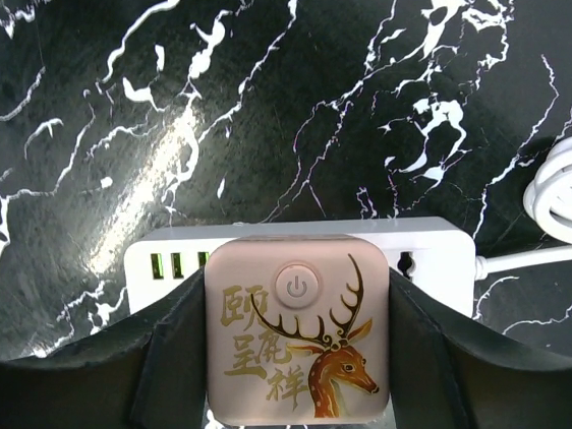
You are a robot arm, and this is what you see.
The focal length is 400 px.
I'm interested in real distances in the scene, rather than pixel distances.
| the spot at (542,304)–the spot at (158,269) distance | 19.9 cm. |
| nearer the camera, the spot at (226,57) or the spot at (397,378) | The spot at (397,378). |
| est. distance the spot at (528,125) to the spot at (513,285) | 8.3 cm. |
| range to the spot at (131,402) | 7.4 cm. |
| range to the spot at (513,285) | 20.5 cm. |
